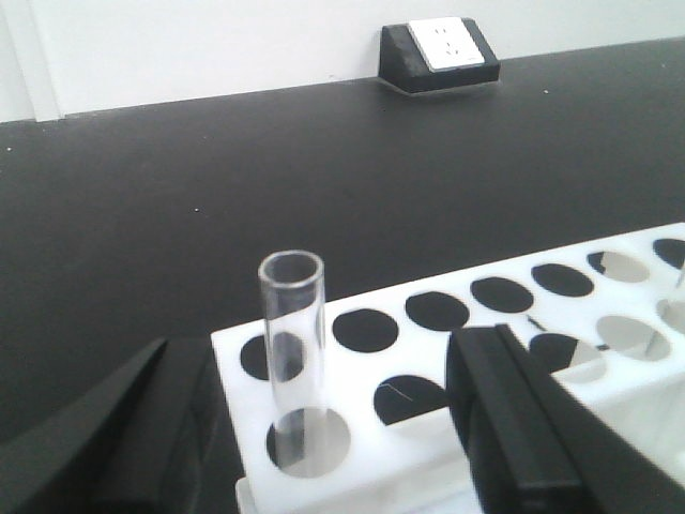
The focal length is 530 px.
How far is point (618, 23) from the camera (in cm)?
91.2
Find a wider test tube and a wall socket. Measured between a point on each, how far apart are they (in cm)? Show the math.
Wider test tube: pixel (291, 275), depth ≈ 13.5 cm
Wall socket: pixel (443, 40), depth ≈ 72.8 cm
Difference across the image ≈ 32.2 cm
Depth difference = 72.8 - 13.5 = 59.3 cm
Distance = √(difference across the image² + depth difference²) = √(32.2² + 59.3²) = 67.5 cm
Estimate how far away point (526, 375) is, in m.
0.093
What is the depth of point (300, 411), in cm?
15.2
